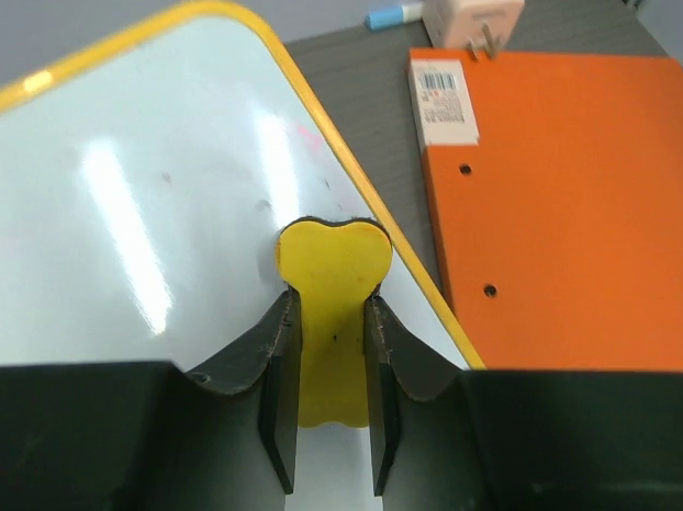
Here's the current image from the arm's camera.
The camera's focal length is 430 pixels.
<question>For this photo, is the white plug adapter at pixel [468, 18] or the spot at [328, 351] closer to the camera?</question>
<answer>the spot at [328, 351]</answer>
<question>Work out which of the yellow eraser at pixel [333, 322] and the blue marker at pixel [391, 15] is closer to the camera.</question>
<answer>the yellow eraser</answer>
<question>How far from the camera would you say the board at pixel [133, 224] is?</question>
<answer>14.7 cm</answer>
<question>quick check: the spot at [306, 117] or the spot at [646, 199] closer to cam?</question>
<answer>the spot at [306, 117]</answer>
<question>Quick one: depth of the spot at [147, 310]?</question>
<answer>14.7 cm</answer>
<question>What's the z-distance of the spot at [601, 173] from the camera?</question>
<answer>30.5 cm</answer>
<question>Going by depth from the camera, is the spot at [559, 245] the nearer one relative to the spot at [57, 247]? Yes or no?</question>
<answer>no</answer>
